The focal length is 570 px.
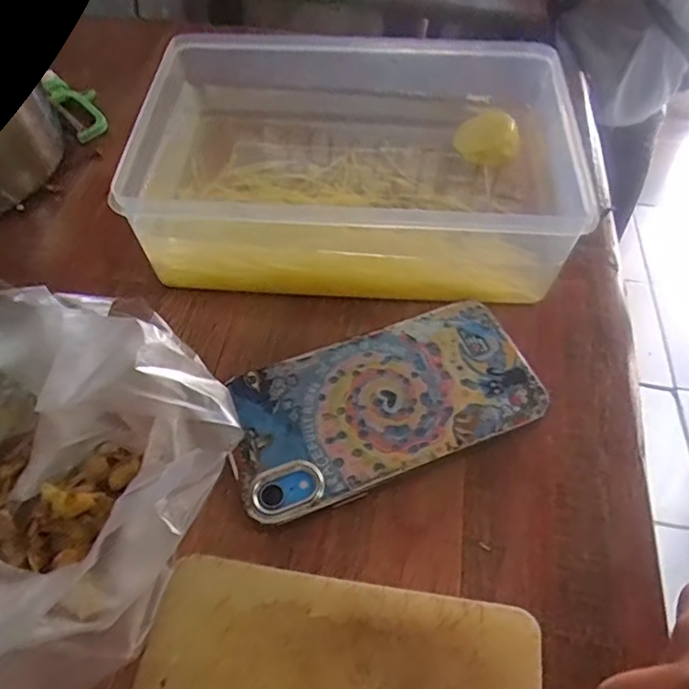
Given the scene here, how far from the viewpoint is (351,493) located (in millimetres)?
252

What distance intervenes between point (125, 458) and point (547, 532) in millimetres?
189

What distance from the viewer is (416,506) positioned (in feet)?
0.85

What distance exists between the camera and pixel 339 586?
0.23m

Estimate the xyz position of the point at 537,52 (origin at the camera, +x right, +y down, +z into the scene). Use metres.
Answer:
(0.115, -0.174, 0.341)

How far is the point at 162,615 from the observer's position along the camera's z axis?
22.2cm

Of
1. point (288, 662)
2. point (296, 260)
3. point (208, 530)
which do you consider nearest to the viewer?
point (288, 662)

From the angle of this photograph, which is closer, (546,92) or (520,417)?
(520,417)

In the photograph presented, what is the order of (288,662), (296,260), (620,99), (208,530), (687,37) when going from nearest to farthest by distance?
(288,662)
(208,530)
(296,260)
(687,37)
(620,99)

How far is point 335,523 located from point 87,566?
10.7cm

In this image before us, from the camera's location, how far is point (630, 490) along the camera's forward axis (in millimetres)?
261

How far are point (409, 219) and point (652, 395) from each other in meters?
1.18

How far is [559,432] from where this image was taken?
0.28m

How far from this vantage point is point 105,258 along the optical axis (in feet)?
1.11

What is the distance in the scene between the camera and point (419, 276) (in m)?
0.30

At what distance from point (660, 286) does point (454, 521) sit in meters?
1.29

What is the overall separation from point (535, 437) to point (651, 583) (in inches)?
2.97

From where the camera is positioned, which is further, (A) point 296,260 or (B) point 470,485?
(A) point 296,260

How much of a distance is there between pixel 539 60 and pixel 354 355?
0.21 meters

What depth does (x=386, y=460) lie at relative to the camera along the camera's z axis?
0.850ft

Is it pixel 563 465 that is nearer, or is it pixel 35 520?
pixel 35 520

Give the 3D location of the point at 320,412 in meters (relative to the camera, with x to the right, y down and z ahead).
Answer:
(-0.011, 0.032, 0.272)

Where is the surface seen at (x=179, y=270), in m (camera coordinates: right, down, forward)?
(-0.088, -0.040, 0.307)
